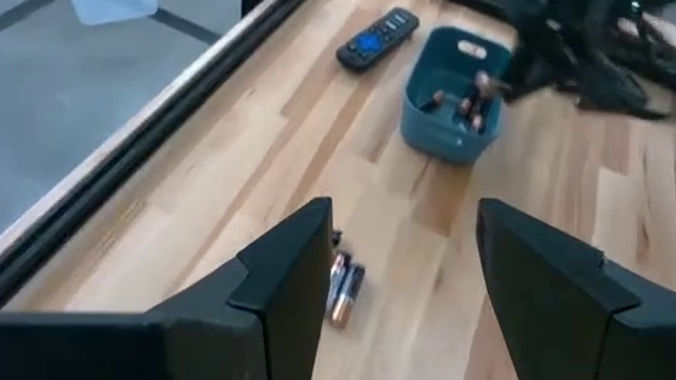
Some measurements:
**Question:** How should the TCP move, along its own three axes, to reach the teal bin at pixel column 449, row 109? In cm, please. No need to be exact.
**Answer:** right 8 centimetres, then down 9 centimetres, then forward 41 centimetres

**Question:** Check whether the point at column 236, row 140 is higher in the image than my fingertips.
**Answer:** yes

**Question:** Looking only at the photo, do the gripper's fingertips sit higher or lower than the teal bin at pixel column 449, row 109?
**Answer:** lower

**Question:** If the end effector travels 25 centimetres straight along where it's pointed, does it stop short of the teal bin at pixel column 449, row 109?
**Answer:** yes

